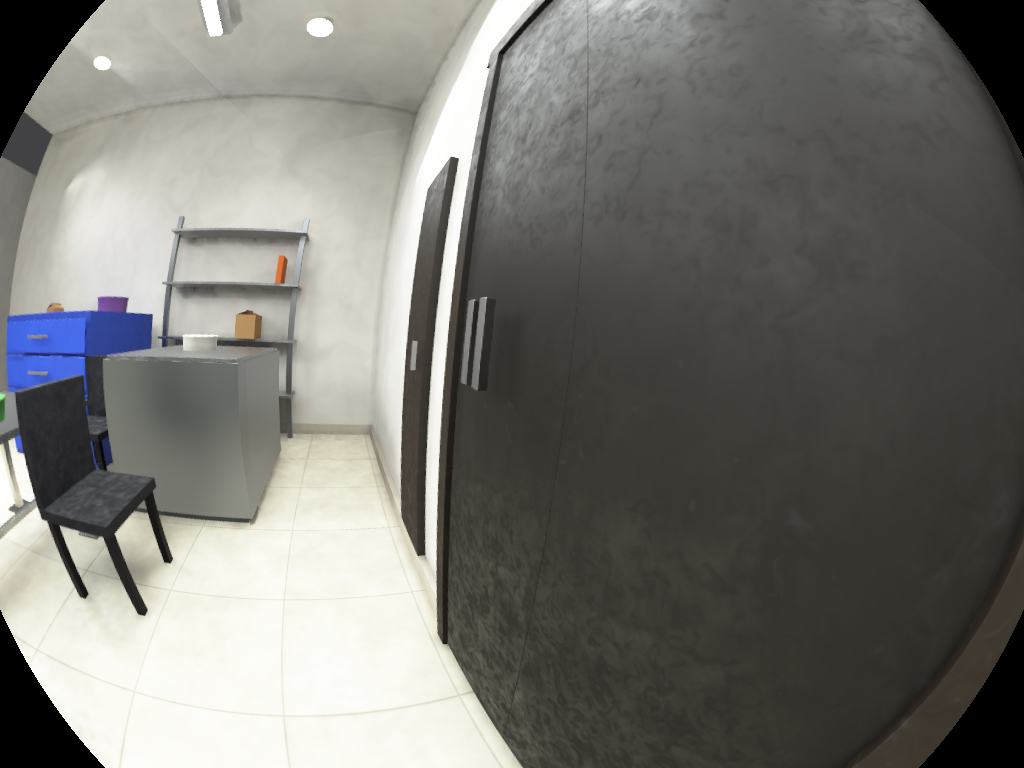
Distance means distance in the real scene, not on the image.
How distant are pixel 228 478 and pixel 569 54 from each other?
2258 millimetres

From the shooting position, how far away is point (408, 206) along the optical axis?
2.36 meters

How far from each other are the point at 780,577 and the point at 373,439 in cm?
337.5

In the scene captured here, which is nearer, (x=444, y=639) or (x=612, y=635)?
(x=612, y=635)

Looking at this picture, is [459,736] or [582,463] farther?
[459,736]

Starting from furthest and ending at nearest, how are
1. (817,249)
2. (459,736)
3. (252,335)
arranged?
(252,335), (459,736), (817,249)

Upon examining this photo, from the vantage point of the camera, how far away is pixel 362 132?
9.537ft

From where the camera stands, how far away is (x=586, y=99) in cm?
43.6

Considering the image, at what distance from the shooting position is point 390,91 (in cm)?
264.6

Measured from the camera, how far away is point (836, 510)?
0.16 meters

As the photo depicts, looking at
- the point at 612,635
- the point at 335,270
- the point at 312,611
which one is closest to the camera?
the point at 612,635

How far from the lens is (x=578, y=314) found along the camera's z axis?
47.2 cm

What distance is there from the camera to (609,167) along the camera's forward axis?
0.41 metres

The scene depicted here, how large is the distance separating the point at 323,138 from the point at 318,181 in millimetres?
589

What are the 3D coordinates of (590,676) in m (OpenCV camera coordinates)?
(0.124, 0.461, 0.380)

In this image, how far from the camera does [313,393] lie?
3211 millimetres

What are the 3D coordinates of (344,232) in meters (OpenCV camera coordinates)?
(-1.816, -1.642, 3.093)

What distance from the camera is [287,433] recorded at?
296.4 cm

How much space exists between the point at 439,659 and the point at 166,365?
6.279 ft

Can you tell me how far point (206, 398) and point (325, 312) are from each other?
2.11 meters

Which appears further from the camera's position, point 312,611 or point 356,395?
point 356,395

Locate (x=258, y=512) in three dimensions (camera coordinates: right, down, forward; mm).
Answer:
(-1591, 806, 1590)

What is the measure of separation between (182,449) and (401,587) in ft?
4.66
